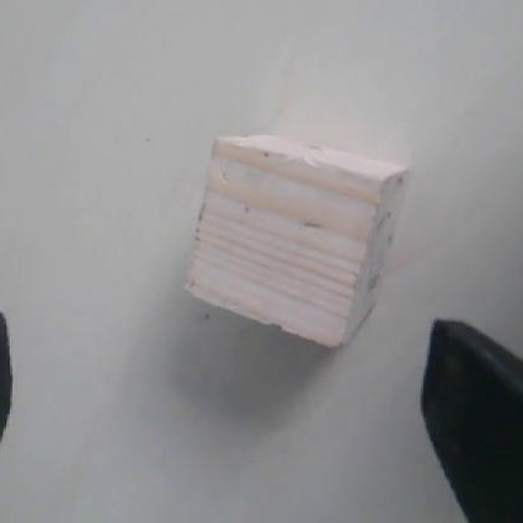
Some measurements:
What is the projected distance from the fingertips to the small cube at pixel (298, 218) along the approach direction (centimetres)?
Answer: 5.0
